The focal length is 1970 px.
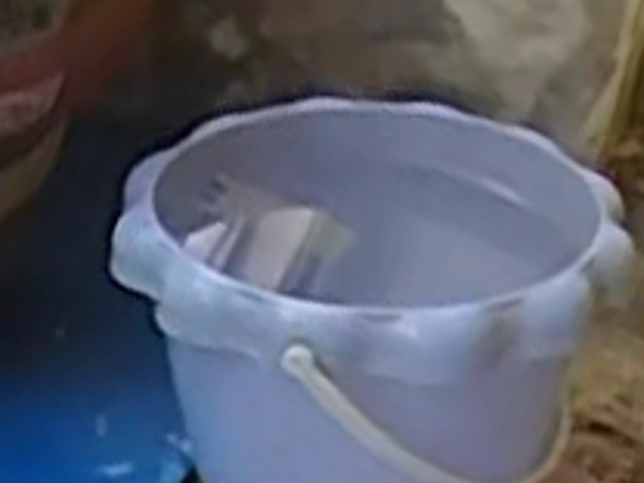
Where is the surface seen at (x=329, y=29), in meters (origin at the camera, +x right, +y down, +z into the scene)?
(0.003, -0.091, 0.848)

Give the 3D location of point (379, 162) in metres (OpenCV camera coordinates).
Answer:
(0.020, -0.027, 0.682)

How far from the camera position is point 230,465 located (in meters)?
0.628

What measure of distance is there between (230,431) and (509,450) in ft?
0.286

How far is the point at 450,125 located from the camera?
675mm

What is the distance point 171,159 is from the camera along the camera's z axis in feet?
2.125

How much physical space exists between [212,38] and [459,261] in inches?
9.25

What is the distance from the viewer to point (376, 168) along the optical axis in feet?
2.236

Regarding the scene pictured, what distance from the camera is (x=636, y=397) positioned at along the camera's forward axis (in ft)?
2.411

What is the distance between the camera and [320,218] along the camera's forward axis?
672mm

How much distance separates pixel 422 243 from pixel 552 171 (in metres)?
0.055

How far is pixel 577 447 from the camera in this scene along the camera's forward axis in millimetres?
706

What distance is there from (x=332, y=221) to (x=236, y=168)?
3.8 centimetres

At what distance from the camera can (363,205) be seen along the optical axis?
2.230 ft

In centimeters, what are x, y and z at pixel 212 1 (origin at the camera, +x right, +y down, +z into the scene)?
(-4.8, -10.4, 86.1)

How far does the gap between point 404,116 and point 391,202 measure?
0.101ft

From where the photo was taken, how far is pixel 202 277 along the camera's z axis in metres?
0.569
